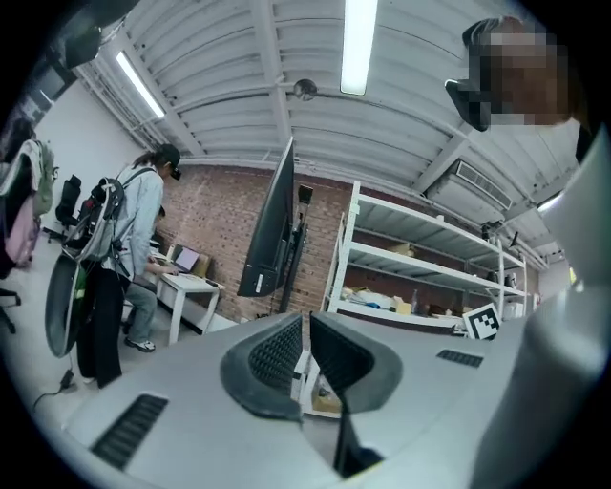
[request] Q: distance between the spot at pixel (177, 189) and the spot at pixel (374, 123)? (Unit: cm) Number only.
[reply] 333.1
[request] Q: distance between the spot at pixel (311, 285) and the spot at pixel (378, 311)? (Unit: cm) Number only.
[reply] 82.4
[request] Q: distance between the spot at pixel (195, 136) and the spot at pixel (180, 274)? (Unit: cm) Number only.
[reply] 258.1
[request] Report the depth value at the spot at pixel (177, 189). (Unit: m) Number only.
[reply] 2.093
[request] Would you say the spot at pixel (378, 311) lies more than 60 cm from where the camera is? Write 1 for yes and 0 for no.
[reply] 1
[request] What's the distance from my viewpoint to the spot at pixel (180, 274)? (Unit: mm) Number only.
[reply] 1175
